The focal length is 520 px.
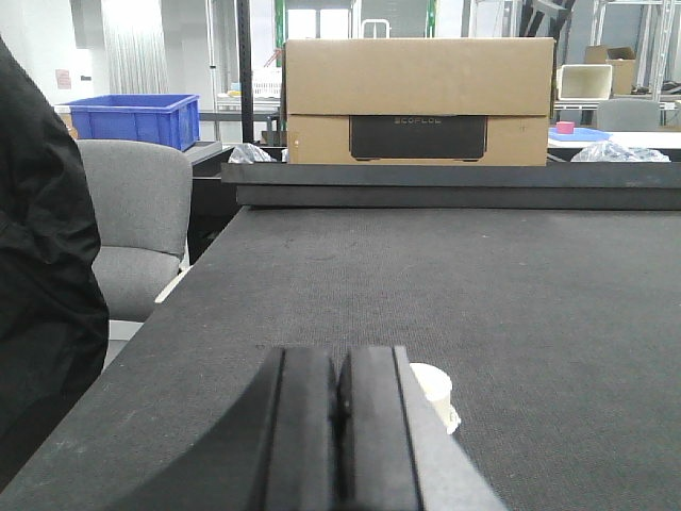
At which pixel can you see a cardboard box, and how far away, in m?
(419, 101), 0.924 m

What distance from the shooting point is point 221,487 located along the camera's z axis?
0.219 feet

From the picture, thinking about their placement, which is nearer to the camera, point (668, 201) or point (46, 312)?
point (46, 312)

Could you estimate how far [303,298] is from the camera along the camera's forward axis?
567 mm

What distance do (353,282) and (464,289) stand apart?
12.4 centimetres

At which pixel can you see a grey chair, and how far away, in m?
(134,224), 1.167 m

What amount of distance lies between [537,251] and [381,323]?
0.307 m

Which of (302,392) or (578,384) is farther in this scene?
(578,384)

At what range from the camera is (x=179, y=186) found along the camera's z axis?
3.833 feet

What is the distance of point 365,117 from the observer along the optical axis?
0.930 m

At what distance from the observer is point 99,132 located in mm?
1475

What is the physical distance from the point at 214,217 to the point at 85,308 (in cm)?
66.0

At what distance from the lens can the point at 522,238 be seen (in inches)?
29.80

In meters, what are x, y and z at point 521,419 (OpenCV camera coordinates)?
(0.133, 0.129, 0.363)

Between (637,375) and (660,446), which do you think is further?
(637,375)

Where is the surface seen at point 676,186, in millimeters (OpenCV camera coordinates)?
(607, -79, 923)

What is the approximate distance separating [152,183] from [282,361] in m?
1.144

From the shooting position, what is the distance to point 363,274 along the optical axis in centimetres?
63.6

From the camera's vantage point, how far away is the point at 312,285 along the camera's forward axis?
0.601 meters

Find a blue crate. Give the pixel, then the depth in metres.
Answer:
[134, 118], 1.480 metres
